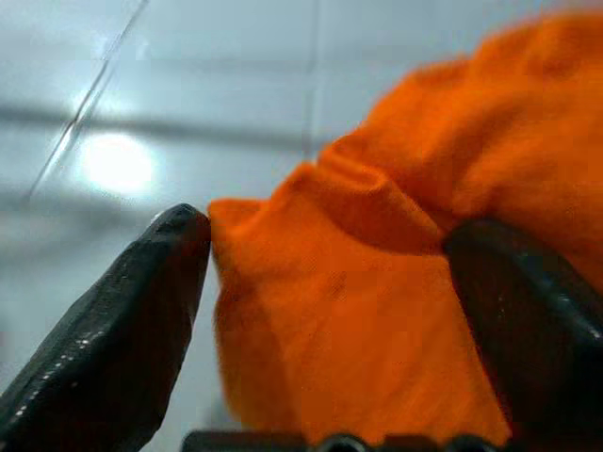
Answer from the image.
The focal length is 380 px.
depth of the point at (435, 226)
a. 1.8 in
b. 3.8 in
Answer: b. 3.8 in
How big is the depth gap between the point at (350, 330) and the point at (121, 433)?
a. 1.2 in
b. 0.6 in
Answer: a. 1.2 in
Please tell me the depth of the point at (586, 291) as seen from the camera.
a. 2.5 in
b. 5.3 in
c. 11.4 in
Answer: a. 2.5 in
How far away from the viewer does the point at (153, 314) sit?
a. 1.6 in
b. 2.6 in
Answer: b. 2.6 in
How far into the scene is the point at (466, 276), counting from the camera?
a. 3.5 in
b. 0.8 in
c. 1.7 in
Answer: a. 3.5 in
